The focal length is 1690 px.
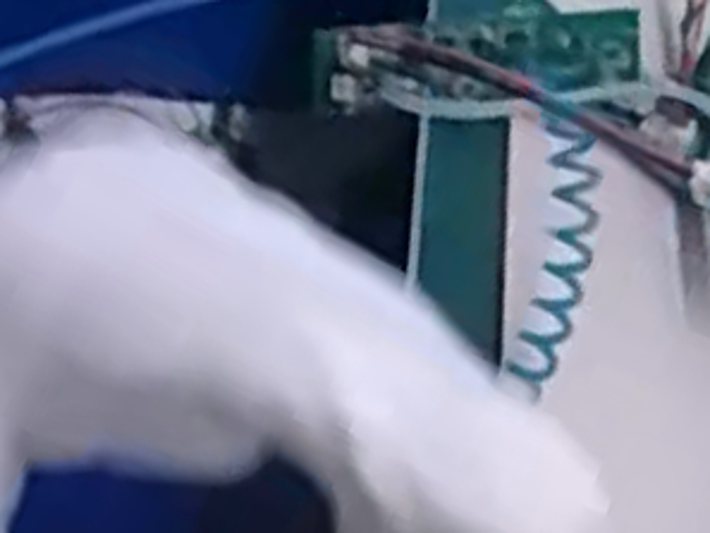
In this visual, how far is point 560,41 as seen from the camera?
1.338ft

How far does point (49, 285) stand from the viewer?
0.636ft

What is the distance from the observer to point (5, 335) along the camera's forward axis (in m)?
0.195

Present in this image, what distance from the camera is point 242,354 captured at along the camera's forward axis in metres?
0.184

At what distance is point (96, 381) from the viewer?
0.193 meters

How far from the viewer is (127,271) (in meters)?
0.193
